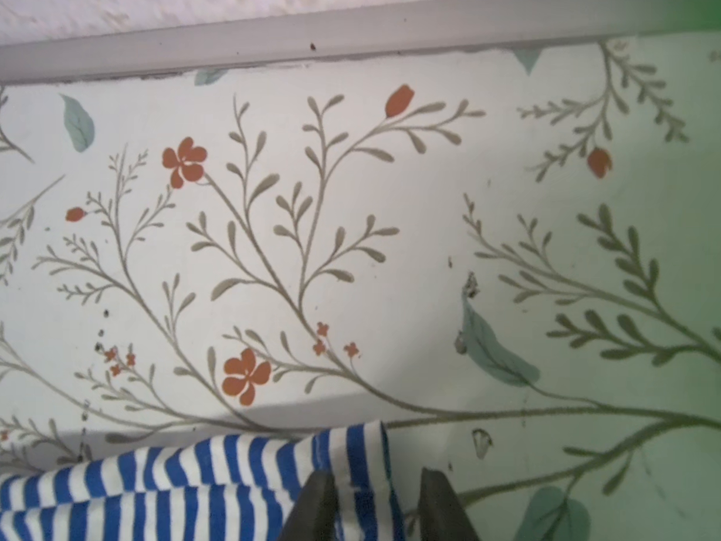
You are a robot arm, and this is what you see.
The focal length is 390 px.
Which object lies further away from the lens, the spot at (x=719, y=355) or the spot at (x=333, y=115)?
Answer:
the spot at (x=333, y=115)
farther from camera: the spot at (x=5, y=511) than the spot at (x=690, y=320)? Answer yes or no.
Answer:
yes
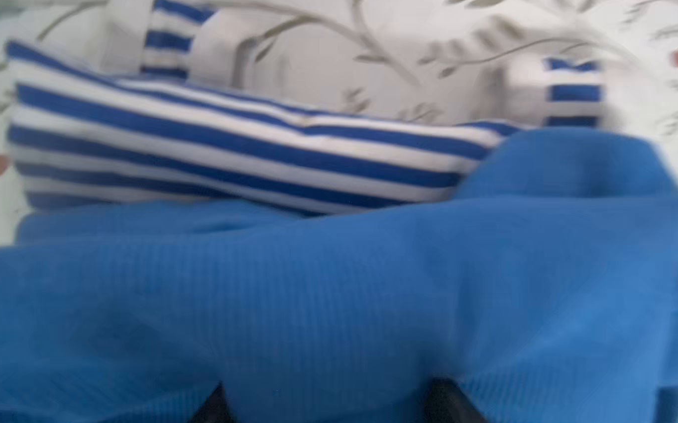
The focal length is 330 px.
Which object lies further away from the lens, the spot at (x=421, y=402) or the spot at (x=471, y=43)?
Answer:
the spot at (x=471, y=43)
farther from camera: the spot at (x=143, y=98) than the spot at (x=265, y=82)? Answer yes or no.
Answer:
no
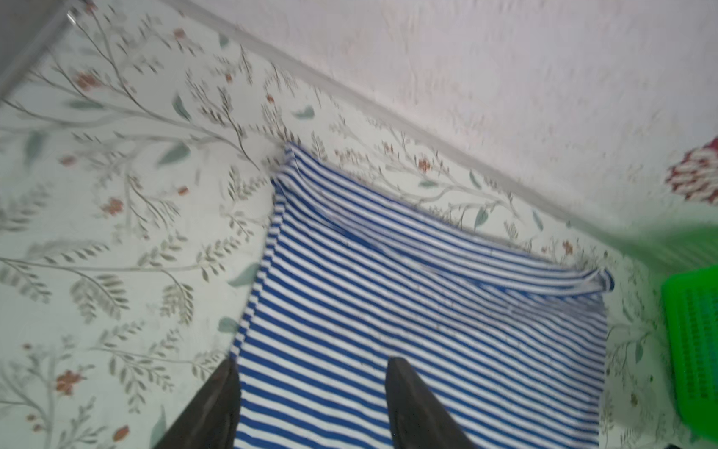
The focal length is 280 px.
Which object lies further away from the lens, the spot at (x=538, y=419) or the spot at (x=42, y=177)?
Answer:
the spot at (x=538, y=419)
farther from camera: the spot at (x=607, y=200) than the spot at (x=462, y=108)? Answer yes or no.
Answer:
yes
